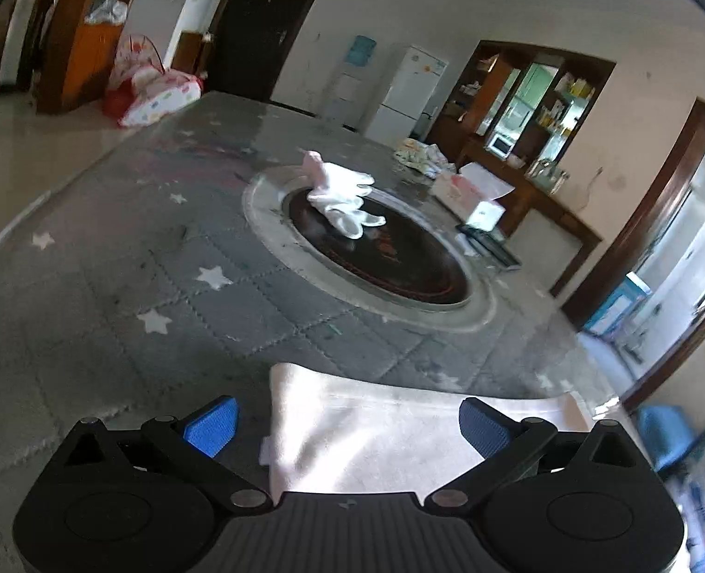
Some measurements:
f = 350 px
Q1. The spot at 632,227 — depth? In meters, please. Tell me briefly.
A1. The depth of the spot at 632,227 is 1.535 meters.

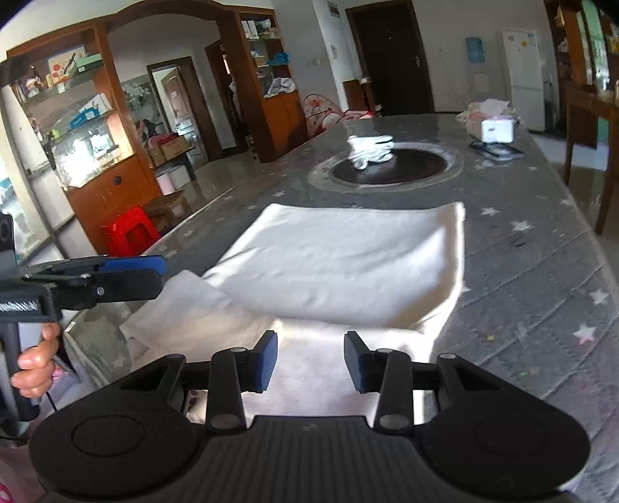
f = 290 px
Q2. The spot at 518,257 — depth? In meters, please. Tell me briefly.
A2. The depth of the spot at 518,257 is 0.236 meters.

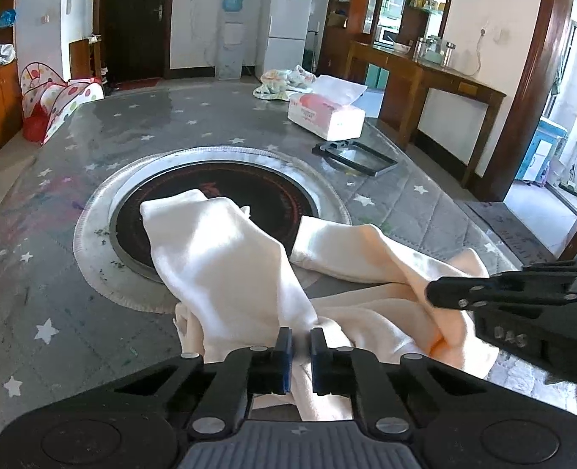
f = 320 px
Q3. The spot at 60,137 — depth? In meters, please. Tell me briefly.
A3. The depth of the spot at 60,137 is 0.490 meters.

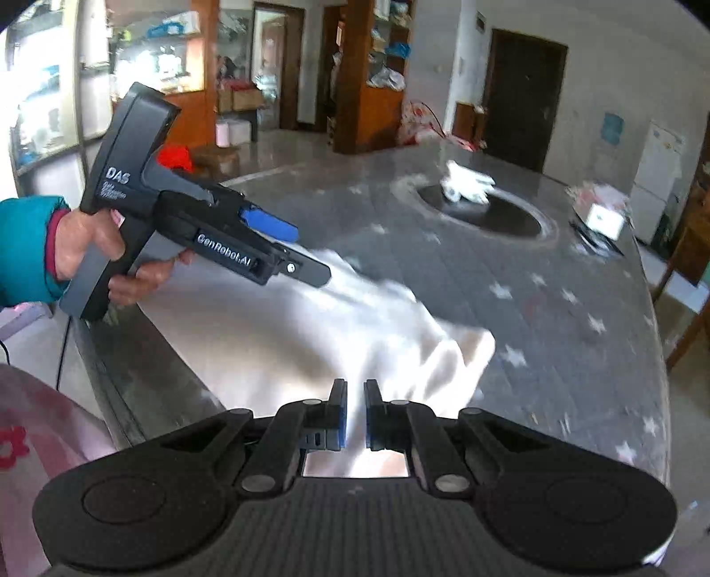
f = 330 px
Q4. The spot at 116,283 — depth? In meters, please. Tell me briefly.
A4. The depth of the spot at 116,283 is 0.189 meters.

